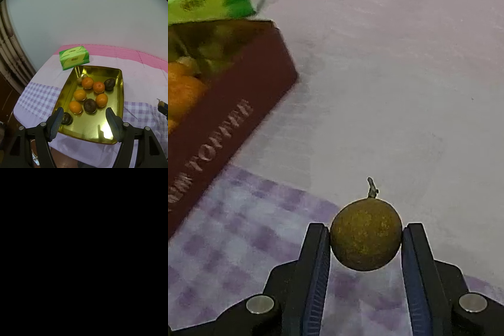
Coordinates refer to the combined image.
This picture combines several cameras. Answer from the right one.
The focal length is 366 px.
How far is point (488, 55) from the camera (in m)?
0.24
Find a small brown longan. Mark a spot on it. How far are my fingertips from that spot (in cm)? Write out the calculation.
Where the fingertips would meet: at (368, 241), depth ≈ 12.9 cm
Small brown longan: at (366, 236), depth ≈ 11.3 cm
Ahead = object depth - fingertip depth = 11.3 - 12.9 = -1.6 cm
Right of the fingertips ≈ -0.1 cm
Down from the fingertips ≈ -0.6 cm
Total distance = sqrt(ahead^2 + right^2 + down^2) = sqrt((-1.6)^2 + (-0.1)^2 + (-0.6)^2) = 1.7 cm
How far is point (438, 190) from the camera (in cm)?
18.0
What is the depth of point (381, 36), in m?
0.29
